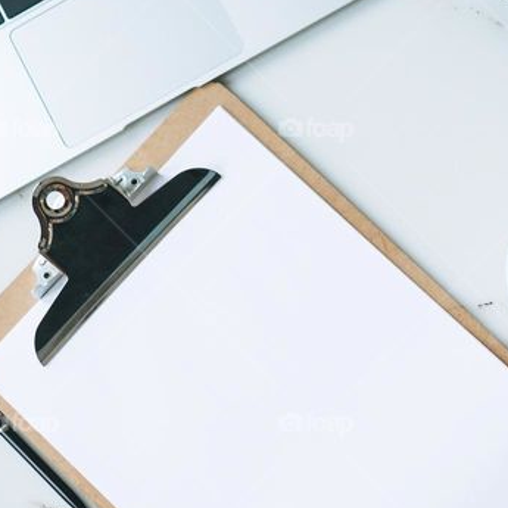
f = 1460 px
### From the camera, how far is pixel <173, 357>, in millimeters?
844

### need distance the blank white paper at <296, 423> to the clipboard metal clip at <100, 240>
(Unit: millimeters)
156

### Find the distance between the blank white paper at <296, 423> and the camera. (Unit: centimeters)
83.4

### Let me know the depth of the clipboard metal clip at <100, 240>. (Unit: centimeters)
84.6

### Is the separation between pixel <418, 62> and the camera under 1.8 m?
yes

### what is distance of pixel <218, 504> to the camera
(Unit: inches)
32.9

